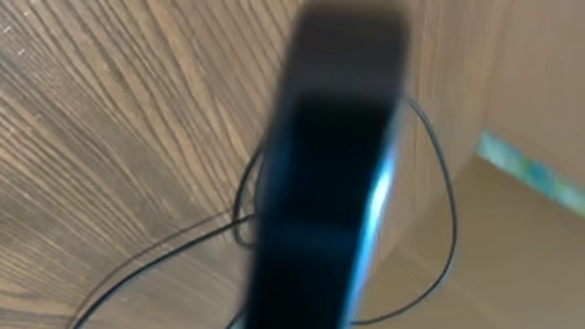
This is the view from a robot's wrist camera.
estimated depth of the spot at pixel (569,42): 0.731 m.
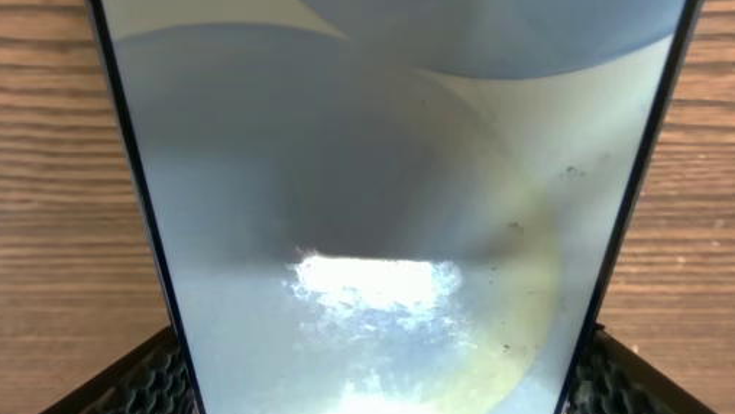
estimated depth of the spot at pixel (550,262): 0.076 m.
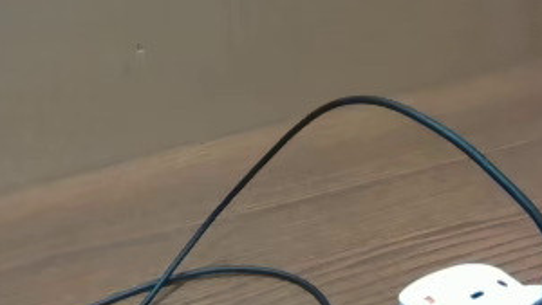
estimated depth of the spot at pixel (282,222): 0.469 m.
